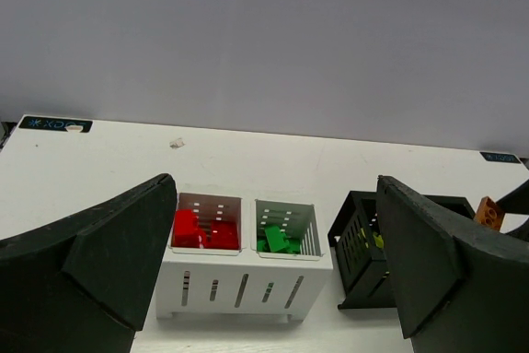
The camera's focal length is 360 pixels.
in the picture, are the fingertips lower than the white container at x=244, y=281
No.
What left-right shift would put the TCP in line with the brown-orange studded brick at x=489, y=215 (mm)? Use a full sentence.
The side-to-side move that centers the gripper on the brown-orange studded brick at x=489, y=215 is 257 mm to the right.
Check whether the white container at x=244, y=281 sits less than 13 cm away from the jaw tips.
no
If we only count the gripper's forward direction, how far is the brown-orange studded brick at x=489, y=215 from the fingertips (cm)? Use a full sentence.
Projected onto the approach axis, the distance from the fingertips to the brown-orange studded brick at x=489, y=215 comes to 13.3 cm.
